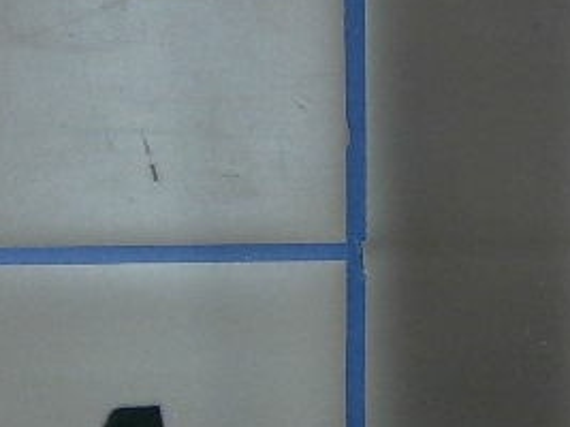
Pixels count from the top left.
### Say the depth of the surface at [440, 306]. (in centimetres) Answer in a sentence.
In this image, the depth of the surface at [440, 306] is roughly 53.5 cm.

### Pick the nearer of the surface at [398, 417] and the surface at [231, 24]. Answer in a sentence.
Measured from the camera, the closer of the surface at [398, 417] and the surface at [231, 24] is the surface at [231, 24].

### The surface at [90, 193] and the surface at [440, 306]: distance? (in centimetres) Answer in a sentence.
In the real scene, the surface at [90, 193] and the surface at [440, 306] are separated by 19.2 cm, point to point.

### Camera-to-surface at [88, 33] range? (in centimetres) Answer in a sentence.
In camera coordinates, the surface at [88, 33] has a depth of 48.6 cm.

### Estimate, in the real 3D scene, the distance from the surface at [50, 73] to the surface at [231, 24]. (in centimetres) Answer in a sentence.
A straight line from the surface at [50, 73] to the surface at [231, 24] would be 9.3 cm long.

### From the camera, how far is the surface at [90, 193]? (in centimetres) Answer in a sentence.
The surface at [90, 193] lies at roughly 52.1 cm from the camera.

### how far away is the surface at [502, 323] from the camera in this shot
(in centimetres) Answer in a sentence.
The distance from the camera to the surface at [502, 323] is 53.7 cm.

